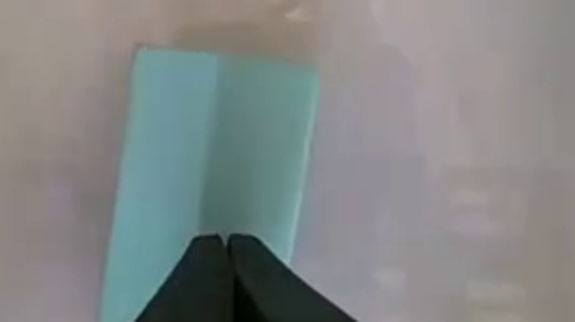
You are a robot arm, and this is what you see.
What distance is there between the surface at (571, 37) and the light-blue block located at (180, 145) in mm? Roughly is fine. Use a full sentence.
The surface at (571, 37) and the light-blue block located at (180, 145) sit about 64 millimeters from each other.
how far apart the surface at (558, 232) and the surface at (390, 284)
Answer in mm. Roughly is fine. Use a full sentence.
The distance of the surface at (558, 232) from the surface at (390, 284) is about 28 millimeters.
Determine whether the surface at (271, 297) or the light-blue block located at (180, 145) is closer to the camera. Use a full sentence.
Of the surface at (271, 297) and the light-blue block located at (180, 145), the camera is closer to the surface at (271, 297).
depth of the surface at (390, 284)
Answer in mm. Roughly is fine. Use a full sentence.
The surface at (390, 284) is at a depth of 124 millimeters.
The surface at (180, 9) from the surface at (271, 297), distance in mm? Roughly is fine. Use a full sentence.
The surface at (271, 297) lies at a distance from the surface at (180, 9) of about 55 millimeters.
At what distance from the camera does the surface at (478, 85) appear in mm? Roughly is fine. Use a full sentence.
The surface at (478, 85) is at a depth of 121 millimeters.
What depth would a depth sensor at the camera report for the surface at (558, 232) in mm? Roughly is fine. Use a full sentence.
Along the camera's viewing axis, the surface at (558, 232) is 125 millimeters out.
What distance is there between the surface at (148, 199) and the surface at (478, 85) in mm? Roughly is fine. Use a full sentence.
As the crow flies, the surface at (148, 199) to the surface at (478, 85) is 57 millimeters.
